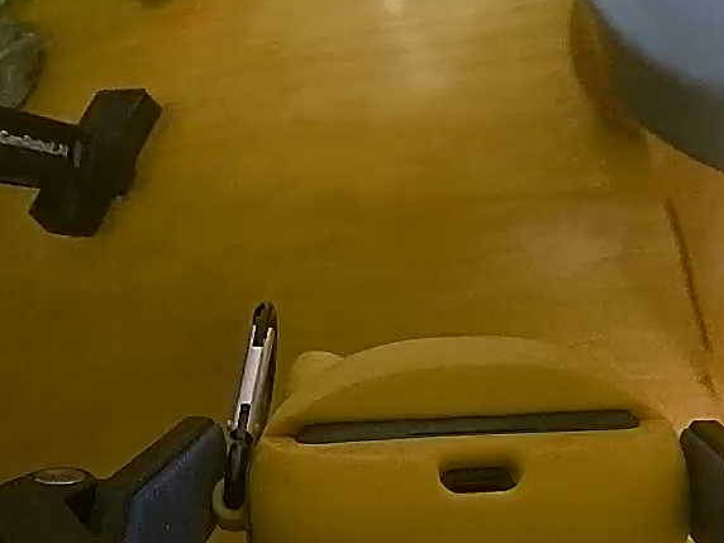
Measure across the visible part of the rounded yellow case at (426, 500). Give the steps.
True size ≈ 5.7 cm
Edges: (240, 507), (687, 491)
Size in the image = √((687 − 240)² + (507 − 491)²) = 447 px
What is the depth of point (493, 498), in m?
0.107
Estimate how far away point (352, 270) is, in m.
0.363
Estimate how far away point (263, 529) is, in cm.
11.1
